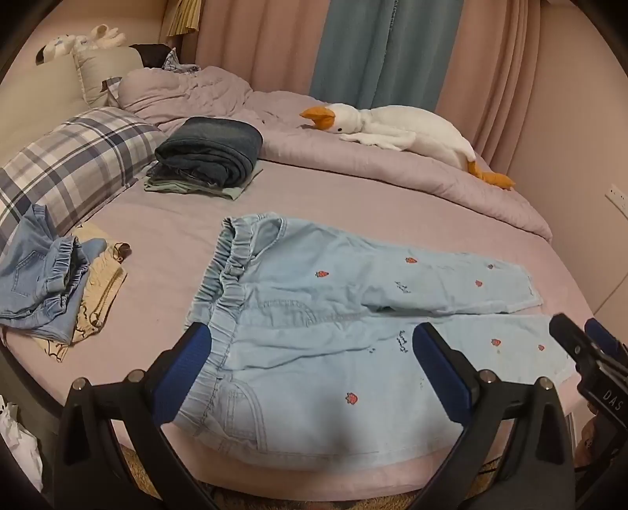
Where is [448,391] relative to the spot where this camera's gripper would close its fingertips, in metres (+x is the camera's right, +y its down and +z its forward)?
(0.051, 0.016, -0.061)

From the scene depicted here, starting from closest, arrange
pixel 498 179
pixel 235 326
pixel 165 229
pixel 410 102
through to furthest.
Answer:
pixel 235 326
pixel 165 229
pixel 498 179
pixel 410 102

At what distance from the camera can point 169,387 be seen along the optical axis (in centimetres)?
6.6

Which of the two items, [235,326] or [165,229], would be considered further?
[165,229]

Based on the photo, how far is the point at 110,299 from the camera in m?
0.23

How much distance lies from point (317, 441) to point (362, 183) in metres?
0.60

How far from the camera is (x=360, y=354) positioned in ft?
0.84

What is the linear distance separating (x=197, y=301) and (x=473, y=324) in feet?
1.27

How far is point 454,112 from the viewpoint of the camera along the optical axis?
1.17m

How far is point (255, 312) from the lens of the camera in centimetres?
27.4

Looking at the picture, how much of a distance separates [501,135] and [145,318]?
2040 millimetres

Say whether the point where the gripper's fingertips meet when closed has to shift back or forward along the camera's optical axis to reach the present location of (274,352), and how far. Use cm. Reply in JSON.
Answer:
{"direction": "forward", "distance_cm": 11.0}

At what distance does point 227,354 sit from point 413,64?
161.7 cm

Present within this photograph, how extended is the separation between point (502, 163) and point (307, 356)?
75.15 inches

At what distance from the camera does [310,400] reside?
0.679 ft

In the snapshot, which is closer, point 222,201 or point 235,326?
point 235,326

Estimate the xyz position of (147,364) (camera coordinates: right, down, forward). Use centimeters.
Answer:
(-18.1, 11.8, 19.7)

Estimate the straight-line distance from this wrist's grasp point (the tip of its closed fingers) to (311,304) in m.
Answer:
0.15

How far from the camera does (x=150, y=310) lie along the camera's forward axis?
24.7 cm

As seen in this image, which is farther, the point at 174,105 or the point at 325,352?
the point at 174,105

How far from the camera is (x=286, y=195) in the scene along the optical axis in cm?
51.0

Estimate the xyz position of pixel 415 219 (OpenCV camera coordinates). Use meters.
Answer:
(0.242, -0.089, 0.535)

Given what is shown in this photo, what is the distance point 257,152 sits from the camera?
52.6 cm

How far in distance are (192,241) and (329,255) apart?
0.22 meters

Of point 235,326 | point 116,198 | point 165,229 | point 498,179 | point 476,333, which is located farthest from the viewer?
point 498,179

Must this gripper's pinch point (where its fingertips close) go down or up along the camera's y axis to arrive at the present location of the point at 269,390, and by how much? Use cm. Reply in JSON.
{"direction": "down", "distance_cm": 9.5}

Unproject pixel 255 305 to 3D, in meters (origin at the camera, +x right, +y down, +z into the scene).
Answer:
(-0.070, 0.058, 0.277)
